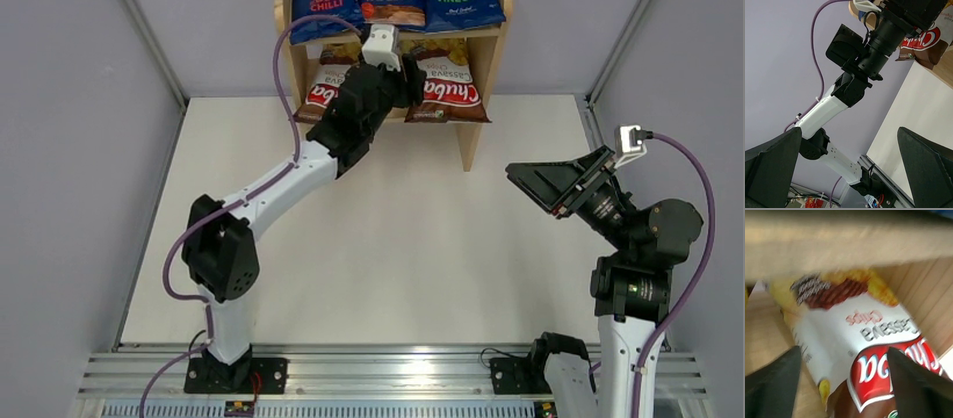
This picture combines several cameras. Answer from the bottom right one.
### Give me the range from the camera to the shelf board @ (x=763, y=334).
10.8 inches

### What's the depth of pixel (x=776, y=295) in this frame?
9.9 inches

### Which sits in front relative to the camera, pixel (x=825, y=305) or pixel (x=749, y=390)?
Pixel (x=749, y=390)

